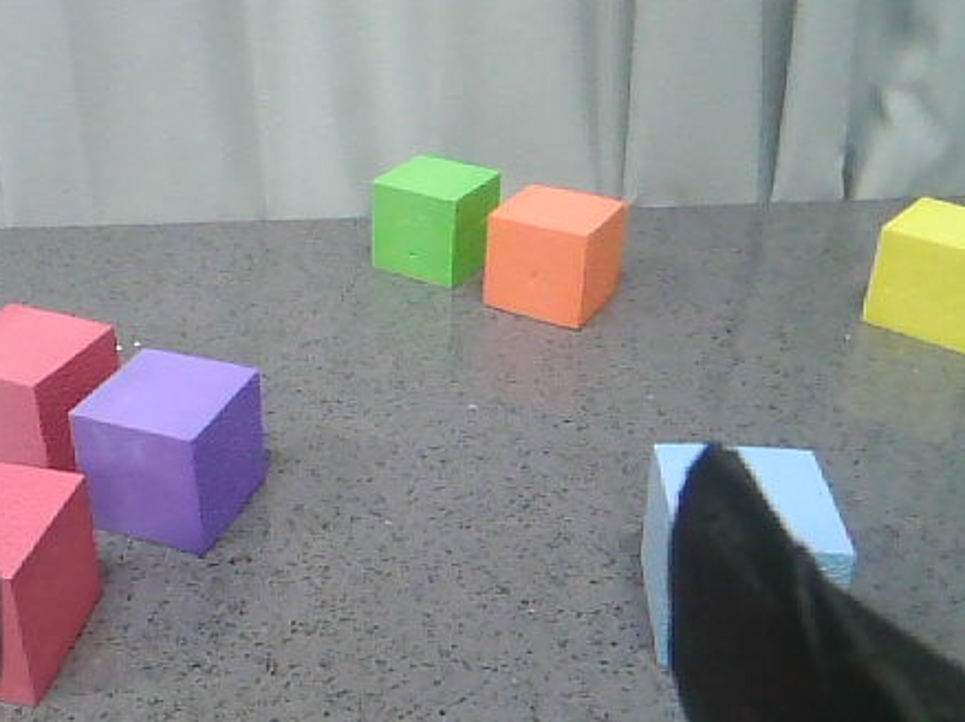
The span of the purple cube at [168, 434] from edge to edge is 0.090 m.
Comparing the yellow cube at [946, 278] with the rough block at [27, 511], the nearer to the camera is the rough block.
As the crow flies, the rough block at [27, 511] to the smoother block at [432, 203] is 0.347 m.
